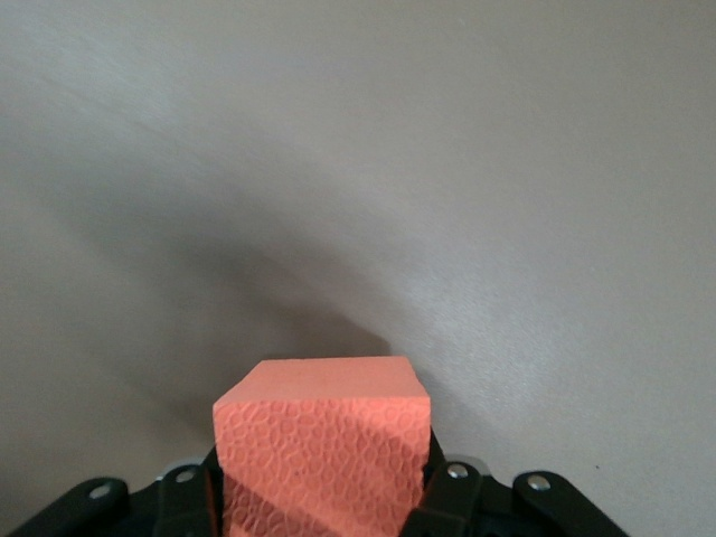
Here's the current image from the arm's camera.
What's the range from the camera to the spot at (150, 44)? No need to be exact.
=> Around 19 cm.
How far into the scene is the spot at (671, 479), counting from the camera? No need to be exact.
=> Around 20 cm.
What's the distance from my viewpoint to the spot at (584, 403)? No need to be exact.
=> Around 20 cm.
